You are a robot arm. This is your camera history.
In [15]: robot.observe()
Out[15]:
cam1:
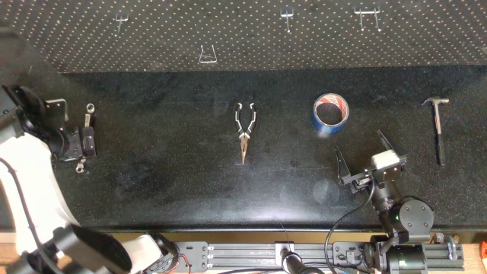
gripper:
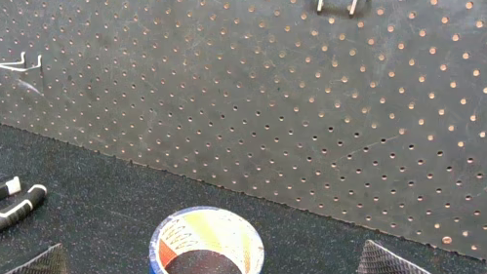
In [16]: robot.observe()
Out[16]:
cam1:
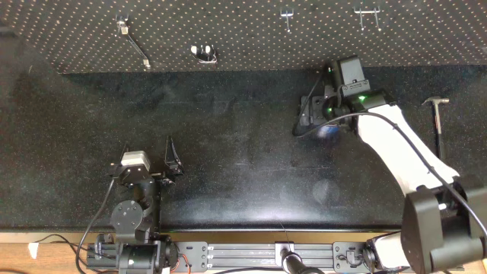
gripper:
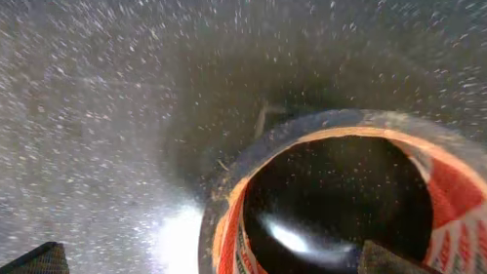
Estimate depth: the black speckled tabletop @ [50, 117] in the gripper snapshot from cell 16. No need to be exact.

~0.16 metres

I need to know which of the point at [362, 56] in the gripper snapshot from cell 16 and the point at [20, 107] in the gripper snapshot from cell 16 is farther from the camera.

The point at [20, 107] in the gripper snapshot from cell 16

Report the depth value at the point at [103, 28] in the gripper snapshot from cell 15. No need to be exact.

~0.37 metres

